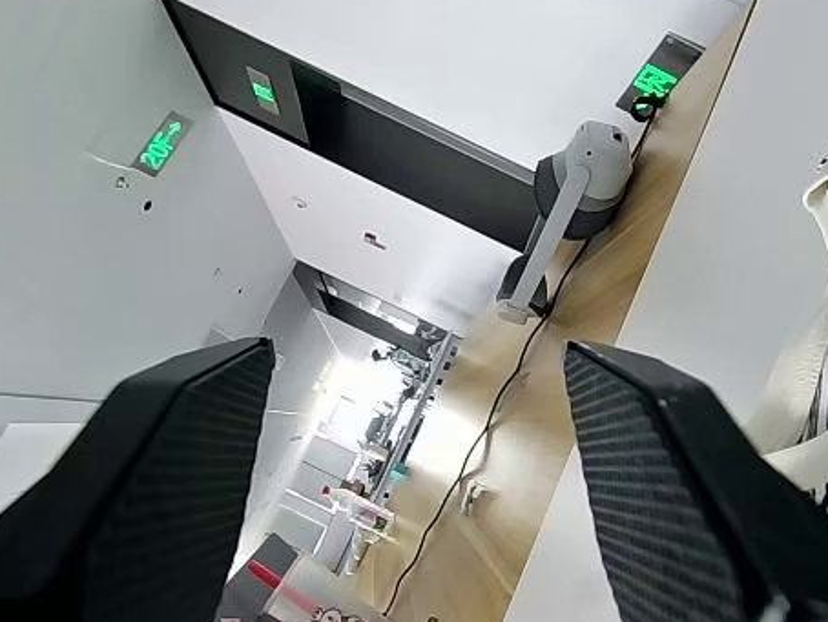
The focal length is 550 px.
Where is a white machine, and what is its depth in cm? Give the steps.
Position in the image: (580, 183)
Opposite edges: (531, 316), (600, 122)
Apparent size = sqrt((600 - 531)^2 + (316 - 122)^2) = 206 px
True size: about 25.9 cm
Distance = focal length * true size / apparent size = 550 * 25.9 / 206 = 69.2 cm
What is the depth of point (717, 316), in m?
0.323
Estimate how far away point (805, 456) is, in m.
0.196
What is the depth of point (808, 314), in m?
0.247
